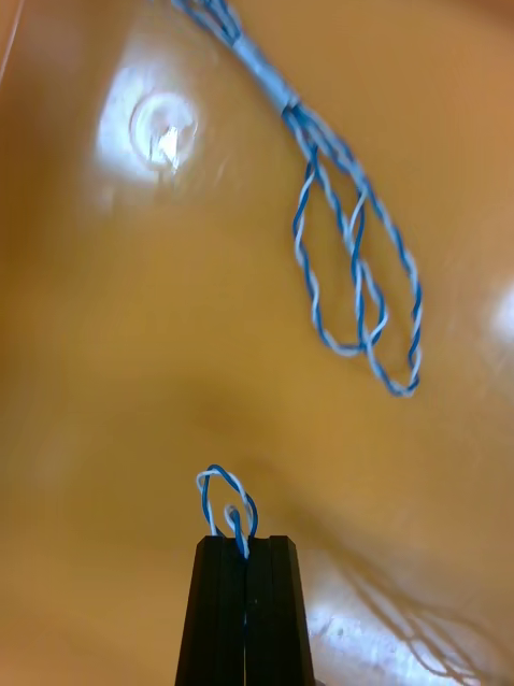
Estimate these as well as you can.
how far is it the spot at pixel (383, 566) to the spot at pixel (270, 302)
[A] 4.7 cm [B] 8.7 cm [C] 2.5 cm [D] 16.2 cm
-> [B]
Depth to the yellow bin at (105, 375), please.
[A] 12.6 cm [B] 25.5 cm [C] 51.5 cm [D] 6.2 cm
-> [A]
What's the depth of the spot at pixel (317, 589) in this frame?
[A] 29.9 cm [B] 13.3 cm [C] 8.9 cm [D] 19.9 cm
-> [B]
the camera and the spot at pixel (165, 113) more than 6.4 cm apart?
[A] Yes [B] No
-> [A]
